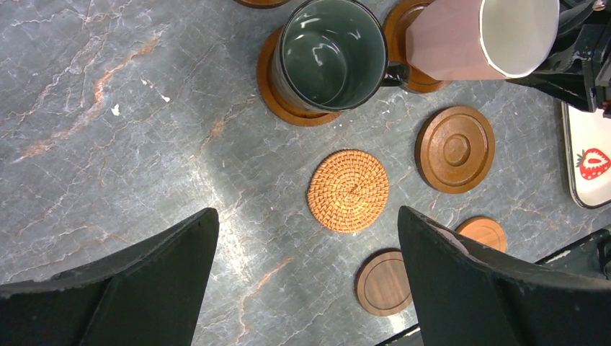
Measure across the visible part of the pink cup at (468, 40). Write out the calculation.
Physical size ~ 12.9 cm
Endpoints: (406, 40), (554, 40)
Size in the image = 554 - 406 = 148 px
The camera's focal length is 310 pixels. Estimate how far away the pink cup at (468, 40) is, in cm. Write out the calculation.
Depth = focal length * physical size / size in the image = 310 * 12.9 / 148 = 27.0 cm
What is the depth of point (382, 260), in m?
0.388
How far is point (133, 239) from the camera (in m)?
0.321
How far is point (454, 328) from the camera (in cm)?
9.1
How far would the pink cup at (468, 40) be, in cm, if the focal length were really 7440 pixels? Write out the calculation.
Depth = focal length * physical size / size in the image = 7440 * 12.9 / 148 = 648.5 cm
